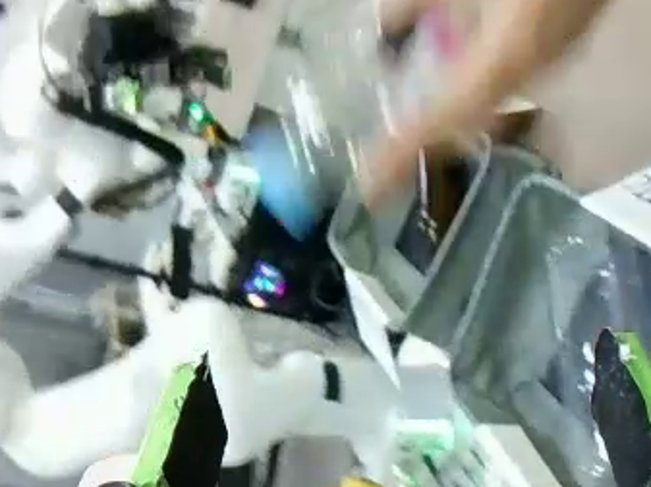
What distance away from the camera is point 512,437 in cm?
57.5

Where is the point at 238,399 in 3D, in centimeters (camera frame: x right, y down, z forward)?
(-10.8, 19.2, 85.4)

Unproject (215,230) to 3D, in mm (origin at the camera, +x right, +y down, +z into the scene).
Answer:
(-308, -33, 1956)

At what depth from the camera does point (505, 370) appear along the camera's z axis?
657mm

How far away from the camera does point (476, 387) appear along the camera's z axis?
0.651 metres

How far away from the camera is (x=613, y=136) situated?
62.9 centimetres

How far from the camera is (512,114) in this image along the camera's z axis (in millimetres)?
751

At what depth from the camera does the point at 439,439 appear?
3.083 ft

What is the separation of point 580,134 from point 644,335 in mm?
234

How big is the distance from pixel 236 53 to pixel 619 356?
1.967 m

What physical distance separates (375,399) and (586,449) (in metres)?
0.412

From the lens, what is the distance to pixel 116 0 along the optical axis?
66.2 cm

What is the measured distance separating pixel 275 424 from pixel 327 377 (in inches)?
3.78

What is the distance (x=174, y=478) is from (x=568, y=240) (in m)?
0.555

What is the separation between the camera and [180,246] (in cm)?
202.4

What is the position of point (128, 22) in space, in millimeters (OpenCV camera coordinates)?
(-199, -218, 662)

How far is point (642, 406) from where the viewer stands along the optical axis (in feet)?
0.375

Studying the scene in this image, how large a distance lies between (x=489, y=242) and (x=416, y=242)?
0.738 ft
